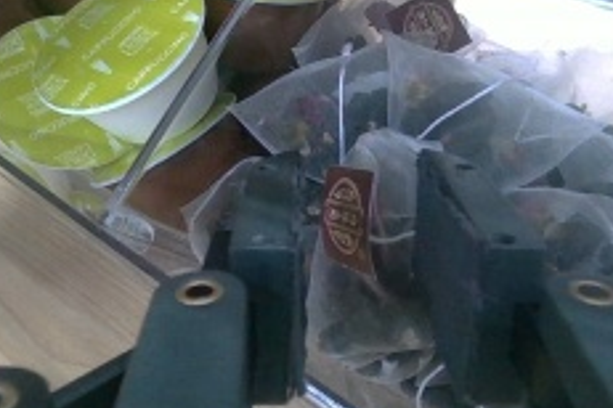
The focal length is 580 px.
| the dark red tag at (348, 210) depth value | 10 cm |
